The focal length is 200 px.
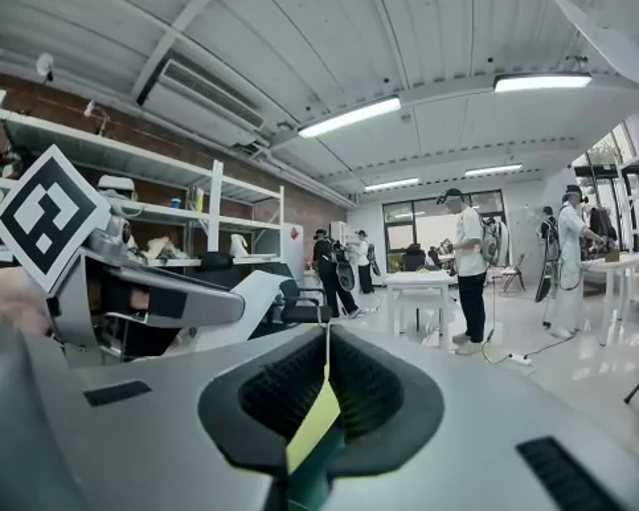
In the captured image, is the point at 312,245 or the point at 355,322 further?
the point at 312,245

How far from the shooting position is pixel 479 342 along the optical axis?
1841 mm

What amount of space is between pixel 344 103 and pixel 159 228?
2.81 meters

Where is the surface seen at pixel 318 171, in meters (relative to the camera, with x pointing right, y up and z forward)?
(-0.041, 1.992, 4.474)

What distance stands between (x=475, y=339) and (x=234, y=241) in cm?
299.2

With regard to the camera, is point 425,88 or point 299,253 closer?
point 425,88

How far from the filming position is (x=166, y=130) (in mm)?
1889

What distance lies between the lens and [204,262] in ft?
5.49

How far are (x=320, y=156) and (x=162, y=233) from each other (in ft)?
10.16

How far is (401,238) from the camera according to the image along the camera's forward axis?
5.71 metres

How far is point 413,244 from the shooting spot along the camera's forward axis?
16.873 ft

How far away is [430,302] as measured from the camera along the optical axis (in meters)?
1.92

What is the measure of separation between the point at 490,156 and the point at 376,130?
8.564 ft

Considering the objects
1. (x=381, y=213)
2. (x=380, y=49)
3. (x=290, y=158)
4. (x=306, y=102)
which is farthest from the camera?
(x=381, y=213)

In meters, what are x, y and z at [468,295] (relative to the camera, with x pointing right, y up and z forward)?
(1.559, -0.469, 1.814)

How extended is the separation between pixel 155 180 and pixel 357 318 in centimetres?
362.3

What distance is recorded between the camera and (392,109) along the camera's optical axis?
5.709 feet

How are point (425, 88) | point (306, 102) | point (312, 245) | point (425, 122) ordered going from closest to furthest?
point (425, 88) < point (306, 102) < point (425, 122) < point (312, 245)

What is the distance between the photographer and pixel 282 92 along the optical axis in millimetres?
1959

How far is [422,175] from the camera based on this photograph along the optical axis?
453.6cm

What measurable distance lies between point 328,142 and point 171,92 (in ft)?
8.27

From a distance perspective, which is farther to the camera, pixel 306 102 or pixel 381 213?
pixel 381 213

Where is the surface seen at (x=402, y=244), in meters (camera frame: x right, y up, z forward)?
(2.495, 0.299, 5.710)
